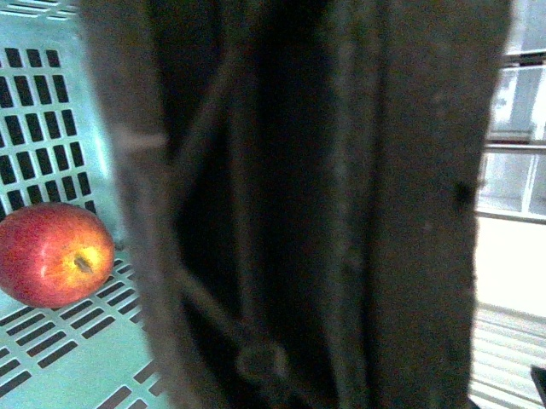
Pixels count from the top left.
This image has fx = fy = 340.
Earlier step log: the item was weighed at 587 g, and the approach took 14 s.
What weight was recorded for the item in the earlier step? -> The recorded weight was 587 g.
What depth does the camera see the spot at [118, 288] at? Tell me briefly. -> About 0.270 m from the camera.
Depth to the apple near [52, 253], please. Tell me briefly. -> I'd say 0.225 m.
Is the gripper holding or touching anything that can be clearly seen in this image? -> No object can be clearly seen being held or touched by the gripper.
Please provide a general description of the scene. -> A large, dark, blurry structure fills the middle of the view. To its left, a round red and yellow fruit rests in a pale green container with rows of slots, while pale, indistinct surfaces and horizontal bars appear on the right.
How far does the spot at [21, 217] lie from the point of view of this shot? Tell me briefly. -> I'd say 0.227 m.
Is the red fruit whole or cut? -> It appears whole.
